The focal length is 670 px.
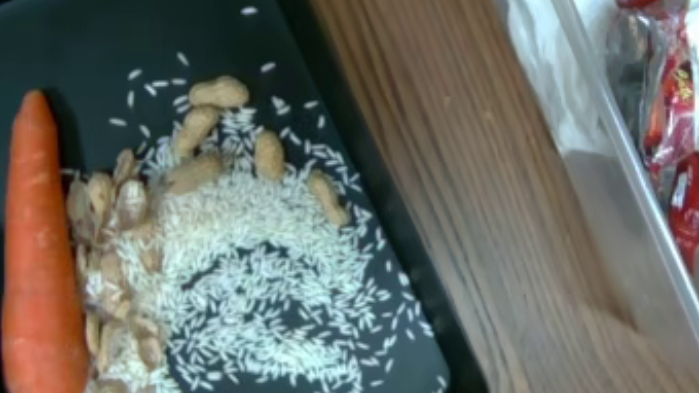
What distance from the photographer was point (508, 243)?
1.086 ft

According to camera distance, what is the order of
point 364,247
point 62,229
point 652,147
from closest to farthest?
point 652,147 → point 62,229 → point 364,247

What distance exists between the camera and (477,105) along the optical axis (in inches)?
12.87

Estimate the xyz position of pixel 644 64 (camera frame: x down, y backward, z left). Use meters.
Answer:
(-0.059, -0.281, -0.131)

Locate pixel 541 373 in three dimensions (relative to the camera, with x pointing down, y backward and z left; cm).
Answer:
(9.2, -33.5, -10.0)

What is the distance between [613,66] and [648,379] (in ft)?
0.56

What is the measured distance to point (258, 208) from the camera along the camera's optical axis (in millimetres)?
319

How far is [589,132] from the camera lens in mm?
305

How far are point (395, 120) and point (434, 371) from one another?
125 millimetres

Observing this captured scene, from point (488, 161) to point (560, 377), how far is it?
120mm

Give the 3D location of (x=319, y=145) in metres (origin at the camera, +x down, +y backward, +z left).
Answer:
(-0.024, -0.321, 0.013)

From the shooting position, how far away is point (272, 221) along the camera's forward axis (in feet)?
1.05

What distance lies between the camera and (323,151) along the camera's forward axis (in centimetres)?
32.1

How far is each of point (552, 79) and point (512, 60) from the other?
0.02 meters

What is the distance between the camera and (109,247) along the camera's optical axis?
30.7cm

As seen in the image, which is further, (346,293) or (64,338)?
(346,293)

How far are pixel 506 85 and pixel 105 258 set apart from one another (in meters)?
0.20

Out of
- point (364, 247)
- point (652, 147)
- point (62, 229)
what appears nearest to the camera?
point (652, 147)

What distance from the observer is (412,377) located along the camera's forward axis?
1.074ft

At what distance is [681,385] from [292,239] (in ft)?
0.74

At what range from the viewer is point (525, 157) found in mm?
330

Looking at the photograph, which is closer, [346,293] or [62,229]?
[62,229]

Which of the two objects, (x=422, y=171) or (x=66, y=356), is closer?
(x=66, y=356)
